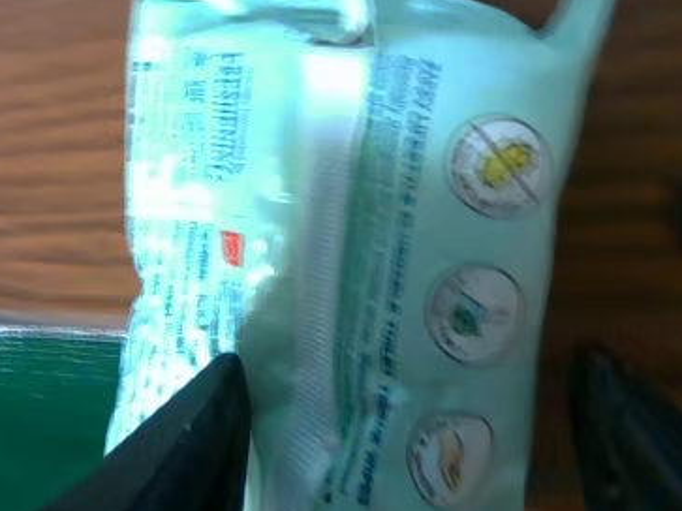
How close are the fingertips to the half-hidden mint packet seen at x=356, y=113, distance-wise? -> 1.8 in
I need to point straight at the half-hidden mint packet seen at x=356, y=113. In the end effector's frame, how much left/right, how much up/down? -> 0.2 in to the left, then 1.7 in up
